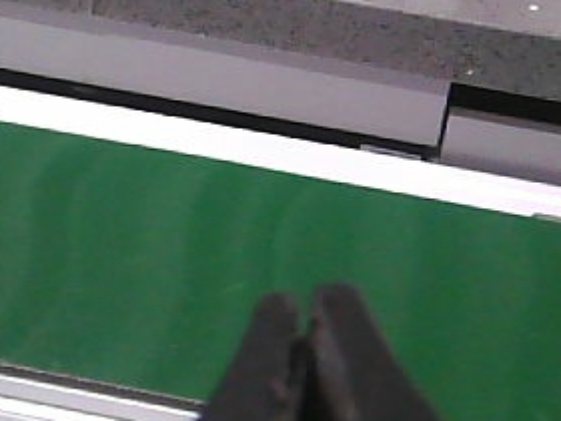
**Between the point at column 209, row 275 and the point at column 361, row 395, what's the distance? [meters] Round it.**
0.26 meters

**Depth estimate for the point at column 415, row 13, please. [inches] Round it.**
22 inches

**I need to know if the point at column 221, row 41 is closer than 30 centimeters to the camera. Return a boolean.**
false

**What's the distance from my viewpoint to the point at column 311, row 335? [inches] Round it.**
4 inches

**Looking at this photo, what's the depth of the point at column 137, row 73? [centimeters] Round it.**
61 centimeters

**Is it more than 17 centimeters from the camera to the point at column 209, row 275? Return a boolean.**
true

